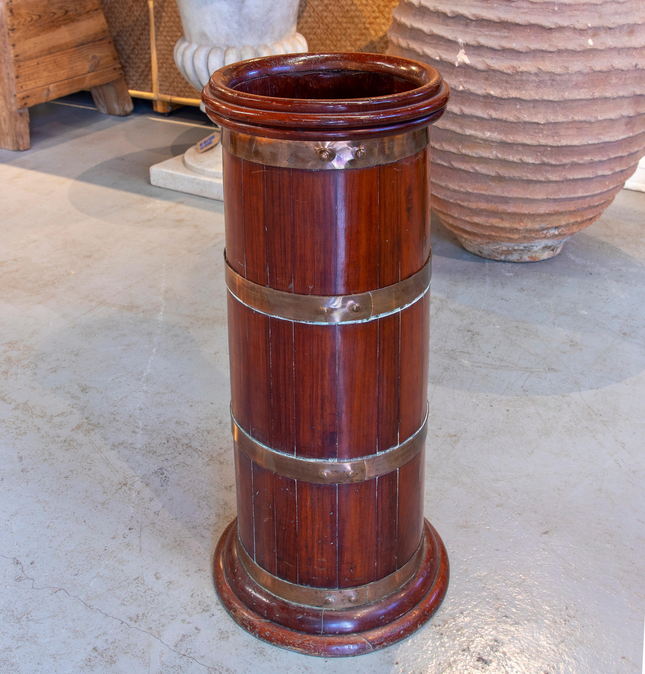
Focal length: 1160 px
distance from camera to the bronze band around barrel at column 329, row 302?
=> The bronze band around barrel at column 329, row 302 appears at a camera distance of 121 centimeters.
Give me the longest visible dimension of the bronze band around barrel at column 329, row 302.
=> The overall length of the bronze band around barrel at column 329, row 302 works out to 20 centimeters.
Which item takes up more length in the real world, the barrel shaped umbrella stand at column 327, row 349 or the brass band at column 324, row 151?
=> Regardless of how they appear in the image, the bigger of the barrel shaped umbrella stand at column 327, row 349 and the brass band at column 324, row 151 is the barrel shaped umbrella stand.
